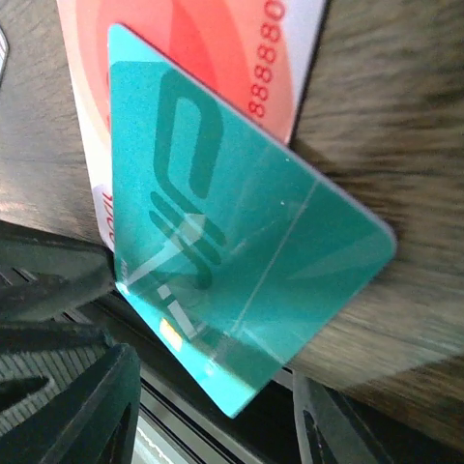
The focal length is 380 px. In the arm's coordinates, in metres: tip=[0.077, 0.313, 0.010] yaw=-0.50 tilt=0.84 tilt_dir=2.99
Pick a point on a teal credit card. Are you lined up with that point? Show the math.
Teal credit card: at (243, 248)
Spot straight below the gripper: (217, 368)
Offset right in the image ≈ 0.006 m
Offset up in the image ≈ 0.045 m
Image right, in the arm's axes = (cos(yaw), sin(yaw)) = (cos(-0.50), sin(-0.50)) = (0.878, -0.479)
Image up, in the arm's axes = (-sin(yaw), cos(yaw)) = (0.479, 0.878)
Move = offset right × image right + offset up × image up = 0.006 × (0.878, -0.479) + 0.045 × (0.479, 0.878) = (0.027, 0.037) m
Target = tip + move = (0.077, 0.313) + (0.027, 0.037) = (0.104, 0.350) m
Distance to move = √(0.027² + 0.037²) = 0.046 m
Lined up (within 0.02 m)? 0.046 ≥ 0.02, so no
